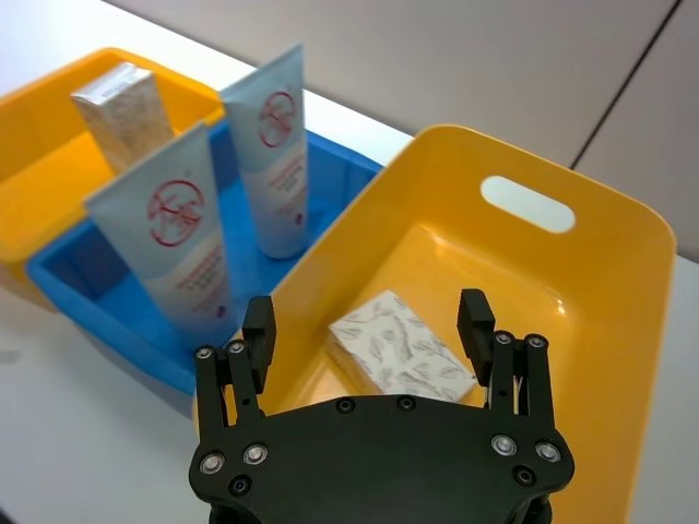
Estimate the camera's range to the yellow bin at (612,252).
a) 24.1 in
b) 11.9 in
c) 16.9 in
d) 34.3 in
b
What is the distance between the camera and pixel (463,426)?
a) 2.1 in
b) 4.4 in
b
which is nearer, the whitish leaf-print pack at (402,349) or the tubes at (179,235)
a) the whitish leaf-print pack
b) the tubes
b
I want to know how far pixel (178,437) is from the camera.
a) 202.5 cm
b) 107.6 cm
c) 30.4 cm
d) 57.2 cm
c
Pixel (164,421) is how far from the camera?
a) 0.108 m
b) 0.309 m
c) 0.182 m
b
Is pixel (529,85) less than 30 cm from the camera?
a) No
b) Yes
a
